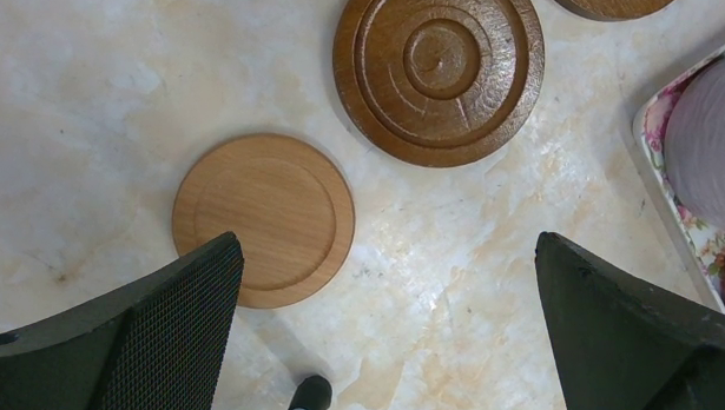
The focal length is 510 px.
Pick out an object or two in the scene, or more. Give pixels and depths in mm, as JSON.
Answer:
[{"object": "pale coaster", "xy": [263, 217], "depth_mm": 261}, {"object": "tripod leg", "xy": [304, 404], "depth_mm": 264}]

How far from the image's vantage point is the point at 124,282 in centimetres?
26.3

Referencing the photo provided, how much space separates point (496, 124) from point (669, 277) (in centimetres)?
15.4

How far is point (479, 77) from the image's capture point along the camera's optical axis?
25.9cm

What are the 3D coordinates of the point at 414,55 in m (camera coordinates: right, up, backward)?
(0.027, 0.076, -0.254)

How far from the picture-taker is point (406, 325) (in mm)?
289

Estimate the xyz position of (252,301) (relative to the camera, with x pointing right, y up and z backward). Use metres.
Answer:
(-0.056, -0.049, -0.268)

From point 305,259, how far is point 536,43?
0.165m

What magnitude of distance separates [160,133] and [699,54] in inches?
11.83

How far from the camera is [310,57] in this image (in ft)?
0.831

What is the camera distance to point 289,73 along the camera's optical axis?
254 mm

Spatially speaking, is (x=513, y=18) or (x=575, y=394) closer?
(x=575, y=394)

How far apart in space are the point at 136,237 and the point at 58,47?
0.314ft

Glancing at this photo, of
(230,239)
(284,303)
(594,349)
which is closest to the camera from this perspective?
(594,349)

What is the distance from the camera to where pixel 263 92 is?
25.4 centimetres

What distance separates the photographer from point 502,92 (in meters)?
0.261

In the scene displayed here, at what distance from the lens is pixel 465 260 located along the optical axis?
0.286 metres

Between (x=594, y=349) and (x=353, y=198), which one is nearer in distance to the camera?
(x=594, y=349)
